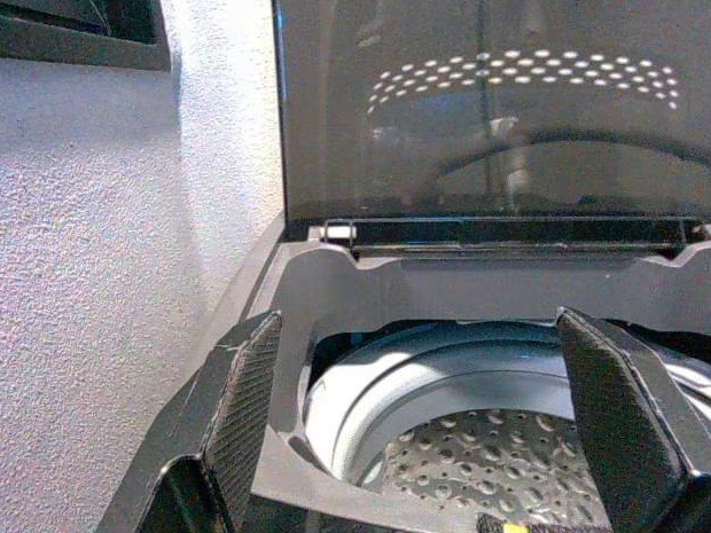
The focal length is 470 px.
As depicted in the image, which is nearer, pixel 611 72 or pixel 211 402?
pixel 211 402

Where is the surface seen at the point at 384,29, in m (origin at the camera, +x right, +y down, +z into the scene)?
(0.024, -0.194, 0.380)

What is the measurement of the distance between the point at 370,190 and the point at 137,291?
24.5 cm

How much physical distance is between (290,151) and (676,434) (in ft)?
1.240

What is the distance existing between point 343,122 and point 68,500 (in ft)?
1.219

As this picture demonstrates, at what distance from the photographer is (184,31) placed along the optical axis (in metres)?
0.517

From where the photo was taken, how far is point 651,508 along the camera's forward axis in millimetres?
71

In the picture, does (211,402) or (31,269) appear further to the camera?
(31,269)

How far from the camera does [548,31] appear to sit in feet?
1.242

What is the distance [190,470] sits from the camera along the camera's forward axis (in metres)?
0.067

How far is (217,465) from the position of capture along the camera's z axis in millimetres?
72

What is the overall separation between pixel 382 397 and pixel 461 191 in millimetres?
217

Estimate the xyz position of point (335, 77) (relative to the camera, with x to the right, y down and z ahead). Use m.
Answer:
(-0.017, -0.159, 0.393)

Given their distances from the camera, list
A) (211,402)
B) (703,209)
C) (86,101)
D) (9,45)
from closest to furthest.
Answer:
(211,402) → (9,45) → (86,101) → (703,209)

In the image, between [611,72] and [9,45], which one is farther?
[611,72]

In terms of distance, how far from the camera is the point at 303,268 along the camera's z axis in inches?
15.45

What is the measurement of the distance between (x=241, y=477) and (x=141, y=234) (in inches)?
16.86

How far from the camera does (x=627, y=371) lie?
81 mm

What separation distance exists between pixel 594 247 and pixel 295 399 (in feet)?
0.985

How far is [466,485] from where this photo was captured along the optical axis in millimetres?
516

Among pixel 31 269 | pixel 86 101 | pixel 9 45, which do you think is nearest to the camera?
pixel 9 45

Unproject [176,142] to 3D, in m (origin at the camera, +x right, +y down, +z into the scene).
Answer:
(-0.206, -0.143, 0.539)

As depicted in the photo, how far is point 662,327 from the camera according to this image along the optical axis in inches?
17.06
